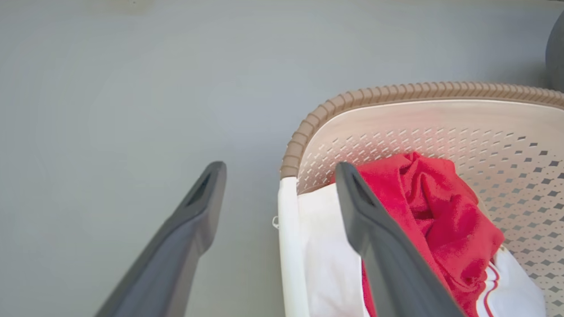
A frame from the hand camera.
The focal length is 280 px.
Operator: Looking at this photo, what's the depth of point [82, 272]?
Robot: 22.9 centimeters.
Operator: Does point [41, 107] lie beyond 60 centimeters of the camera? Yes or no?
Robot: No.
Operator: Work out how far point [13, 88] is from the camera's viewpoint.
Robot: 27.0 centimeters.
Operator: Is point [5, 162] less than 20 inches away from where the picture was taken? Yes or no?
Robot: Yes.
